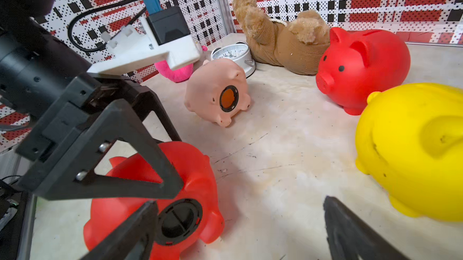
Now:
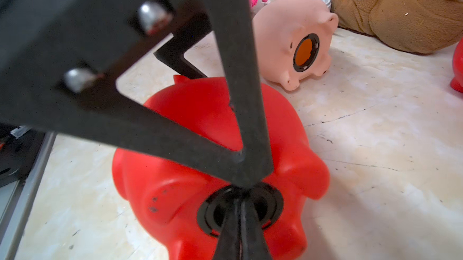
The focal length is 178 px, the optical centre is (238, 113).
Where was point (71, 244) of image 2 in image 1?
out of view
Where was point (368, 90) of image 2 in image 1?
[279, 111]
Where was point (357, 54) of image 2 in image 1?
[273, 83]
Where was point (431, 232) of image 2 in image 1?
[309, 197]
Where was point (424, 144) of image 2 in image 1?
[310, 141]
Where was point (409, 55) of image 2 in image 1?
[306, 77]
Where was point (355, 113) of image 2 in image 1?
[270, 131]
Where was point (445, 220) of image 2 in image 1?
[316, 187]
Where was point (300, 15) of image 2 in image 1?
[216, 77]
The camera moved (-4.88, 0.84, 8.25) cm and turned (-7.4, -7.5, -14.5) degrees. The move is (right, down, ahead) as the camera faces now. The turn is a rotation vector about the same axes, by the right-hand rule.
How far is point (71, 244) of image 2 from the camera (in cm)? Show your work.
Same point in image 1: out of view, so can't triangulate
Depth by eye: about 14.8 cm
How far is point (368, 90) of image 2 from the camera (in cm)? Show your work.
Same point in image 1: (279, 111)
Lens distortion: small
Corrected for the turn = (279, 111) rotated by (7.4, 7.5, 14.5) degrees = (307, 101)
Disparity in x = 307 - 368 = -61 px
Pixels from centre = 307 - 238 = 69 px
Depth = (focal length * move right - pixels from centre * move ahead) / disparity = (178 * (-4.88) - 69 * 8.25) / (-61) = (-868.64 - 569.25) / (-61) = -1437.89 / (-61) = 23.6 cm
